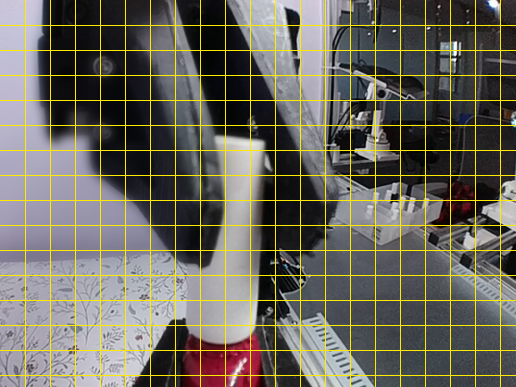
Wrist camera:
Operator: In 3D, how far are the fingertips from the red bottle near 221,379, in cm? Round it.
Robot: About 3 cm.
